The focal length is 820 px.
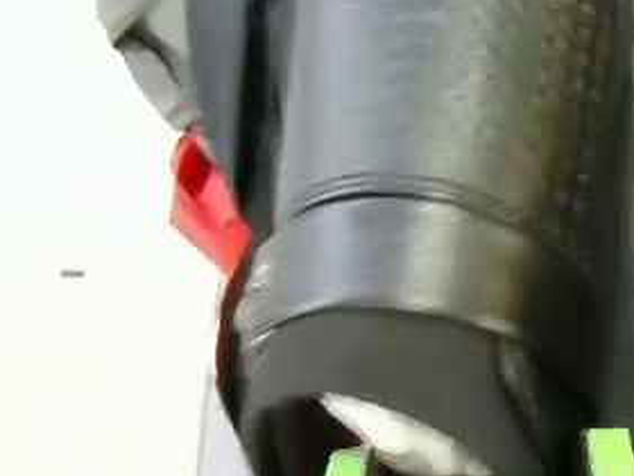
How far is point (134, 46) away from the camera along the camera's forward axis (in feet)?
2.448

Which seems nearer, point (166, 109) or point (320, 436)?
point (320, 436)

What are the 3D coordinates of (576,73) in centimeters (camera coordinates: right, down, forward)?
(5.0, -3.3, 15.4)

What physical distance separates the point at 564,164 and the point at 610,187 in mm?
17

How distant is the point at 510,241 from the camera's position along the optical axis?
14.2 centimetres

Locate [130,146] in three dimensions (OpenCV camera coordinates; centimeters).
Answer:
(-44.1, -21.2, 189.1)

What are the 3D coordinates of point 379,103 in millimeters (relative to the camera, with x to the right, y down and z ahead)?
(11, -26, 155)

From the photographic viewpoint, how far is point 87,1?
2063 mm

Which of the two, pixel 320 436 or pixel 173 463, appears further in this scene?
pixel 173 463

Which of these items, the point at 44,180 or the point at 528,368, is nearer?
the point at 528,368

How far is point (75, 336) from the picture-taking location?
6.351ft

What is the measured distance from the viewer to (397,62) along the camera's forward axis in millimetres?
156

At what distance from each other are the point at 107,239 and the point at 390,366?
1837mm

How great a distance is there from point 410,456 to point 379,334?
2.5 centimetres

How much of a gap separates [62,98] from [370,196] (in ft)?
6.781

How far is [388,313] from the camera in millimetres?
139

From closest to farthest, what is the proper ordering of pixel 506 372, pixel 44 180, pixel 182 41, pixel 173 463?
pixel 506 372 → pixel 182 41 → pixel 173 463 → pixel 44 180

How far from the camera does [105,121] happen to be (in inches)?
76.97

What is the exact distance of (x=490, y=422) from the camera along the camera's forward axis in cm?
13.0

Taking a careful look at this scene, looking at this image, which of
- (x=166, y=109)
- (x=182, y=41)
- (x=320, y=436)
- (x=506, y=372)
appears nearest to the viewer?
(x=506, y=372)

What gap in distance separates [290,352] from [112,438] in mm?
1804

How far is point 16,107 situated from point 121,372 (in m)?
0.849

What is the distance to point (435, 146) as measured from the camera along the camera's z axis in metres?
0.148
